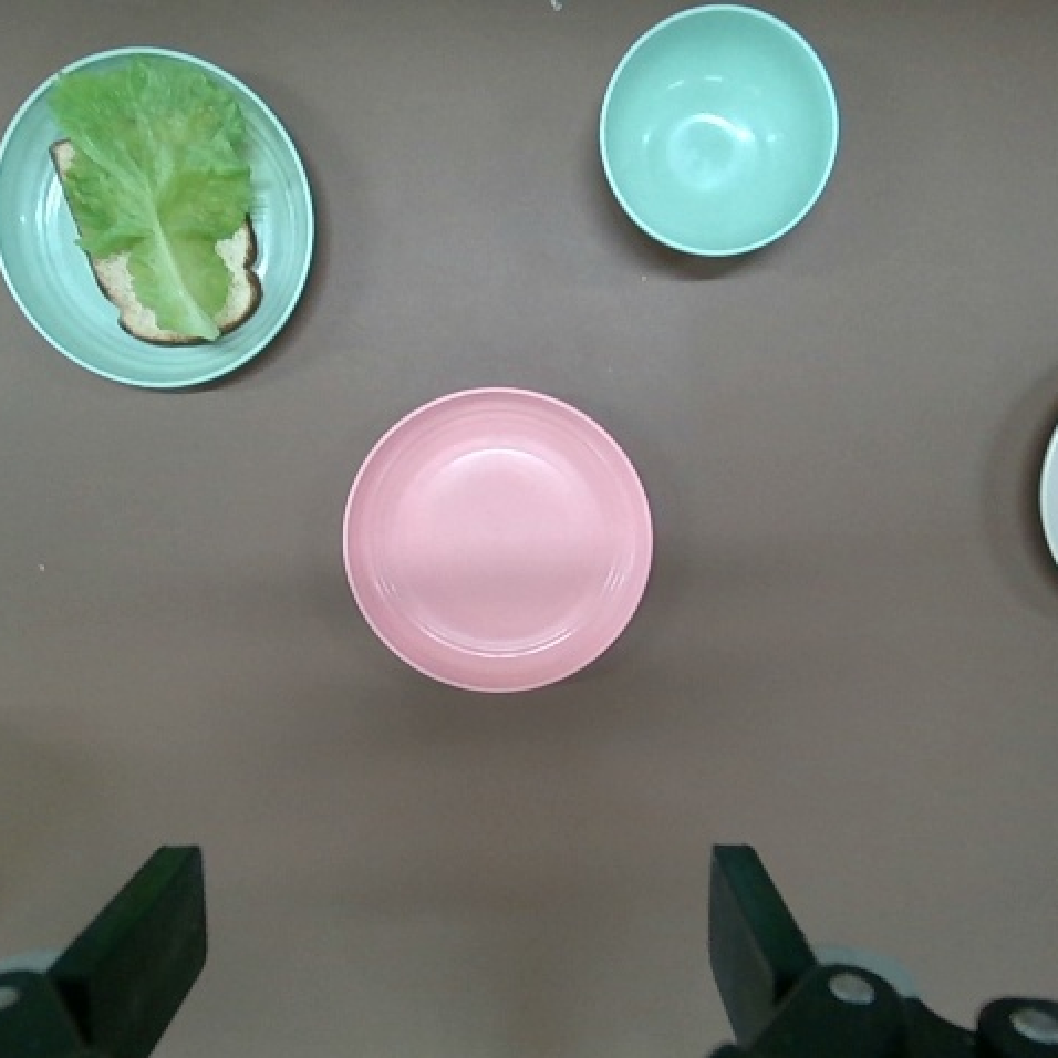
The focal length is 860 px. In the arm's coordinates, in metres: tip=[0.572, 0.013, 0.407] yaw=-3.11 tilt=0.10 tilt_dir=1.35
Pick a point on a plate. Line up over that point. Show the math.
Plate: at (499, 532)
Going straight down, the gripper lands at: (514, 517)
Offset right in the image ≈ -0.010 m
Offset up in the image ≈ -0.010 m
Image right, in the arm's axes = (cos(yaw), sin(yaw)) = (cos(-3.11), sin(-3.11)) = (-1.000, -0.032)
Image up, in the arm's axes = (-sin(yaw), cos(yaw)) = (0.032, -1.000)
Move = offset right * image right + offset up * image up = -0.010 * (-1.000, -0.032) + (-0.010) * (0.032, -1.000) = (0.010, 0.010) m
Target = tip + move = (0.572, 0.013) + (0.010, 0.010) = (0.582, 0.023) m
Distance to move = sqrt(0.010^2 + 0.010^2) = 0.014 m
Already lined up (within 0.02 m)? 0.014 < 0.02, so yes
